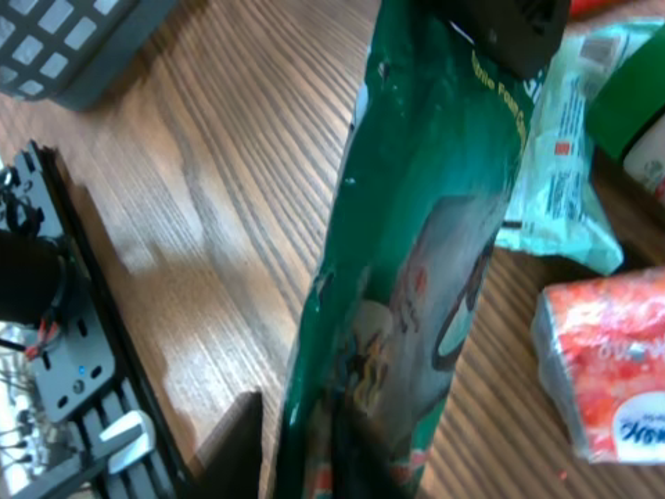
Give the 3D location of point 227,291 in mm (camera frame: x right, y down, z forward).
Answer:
(-69, 28, 293)

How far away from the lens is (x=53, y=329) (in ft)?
0.983

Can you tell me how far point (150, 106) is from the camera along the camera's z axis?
36.2 cm

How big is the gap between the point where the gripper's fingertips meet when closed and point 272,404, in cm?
18.1

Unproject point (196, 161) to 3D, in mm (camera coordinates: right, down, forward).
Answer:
(-102, -66, 329)

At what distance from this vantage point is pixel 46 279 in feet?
0.947

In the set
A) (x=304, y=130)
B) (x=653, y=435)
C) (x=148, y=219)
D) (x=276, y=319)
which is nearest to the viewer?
(x=653, y=435)

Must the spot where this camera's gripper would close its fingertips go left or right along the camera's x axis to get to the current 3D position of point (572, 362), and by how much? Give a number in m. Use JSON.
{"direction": "right", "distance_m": 0.108}

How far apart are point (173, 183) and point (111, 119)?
0.348 ft

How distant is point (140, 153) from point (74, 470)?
0.232m

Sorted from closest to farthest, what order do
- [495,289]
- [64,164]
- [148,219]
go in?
[495,289] < [148,219] < [64,164]

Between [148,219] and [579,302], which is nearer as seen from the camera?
[579,302]

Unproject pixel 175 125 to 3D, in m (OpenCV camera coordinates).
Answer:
(-0.125, -0.098, 0.346)

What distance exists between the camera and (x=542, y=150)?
19.8 centimetres

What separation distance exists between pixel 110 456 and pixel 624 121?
317 millimetres

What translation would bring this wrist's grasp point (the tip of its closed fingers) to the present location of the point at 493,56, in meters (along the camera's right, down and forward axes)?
(0.048, -0.083, 0.020)

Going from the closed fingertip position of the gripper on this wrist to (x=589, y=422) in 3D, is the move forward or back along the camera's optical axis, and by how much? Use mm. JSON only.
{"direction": "forward", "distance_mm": 91}

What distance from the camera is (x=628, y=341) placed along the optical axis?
0.625 ft

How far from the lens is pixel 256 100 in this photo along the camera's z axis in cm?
32.1

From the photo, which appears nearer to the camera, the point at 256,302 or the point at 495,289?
the point at 495,289

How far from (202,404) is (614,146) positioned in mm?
259

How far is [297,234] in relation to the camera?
0.284 metres

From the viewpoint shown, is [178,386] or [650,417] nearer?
[650,417]

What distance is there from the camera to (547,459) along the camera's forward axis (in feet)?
0.692

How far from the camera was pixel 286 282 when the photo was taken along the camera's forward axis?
279mm

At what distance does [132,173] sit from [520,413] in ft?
1.037

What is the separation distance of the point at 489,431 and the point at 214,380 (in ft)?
0.534
